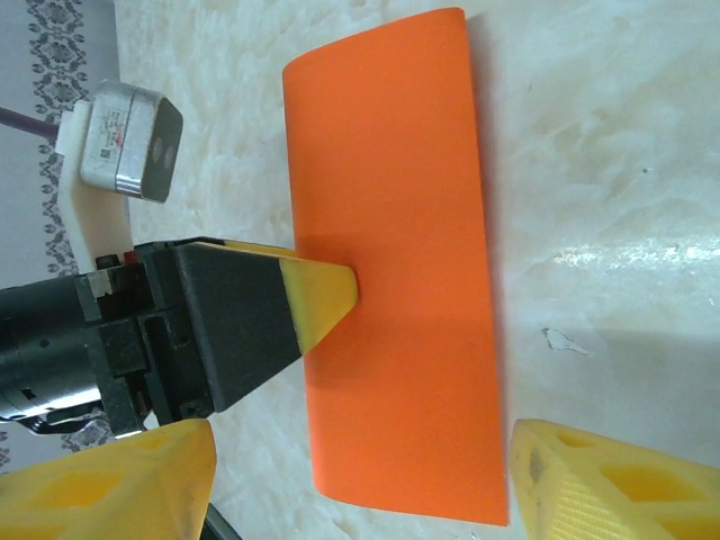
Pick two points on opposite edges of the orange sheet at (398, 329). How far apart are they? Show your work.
Actual size ≈ 20.1 cm
Endpoints: (375, 29), (412, 511)
Size in pixels = √((412 - 375)² + (511 - 29)²) = 483 px
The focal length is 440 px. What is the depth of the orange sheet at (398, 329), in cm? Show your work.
Depth = focal length · actual size / size in pixels = 440 · 20.1 / 483 = 18.3 cm
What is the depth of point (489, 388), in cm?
16.5
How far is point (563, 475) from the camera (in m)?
0.071
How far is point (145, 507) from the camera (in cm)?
6.6
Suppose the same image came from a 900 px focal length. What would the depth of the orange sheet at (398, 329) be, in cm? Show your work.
Depth = focal length · actual size / size in pixels = 900 · 20.1 / 483 = 37.5 cm
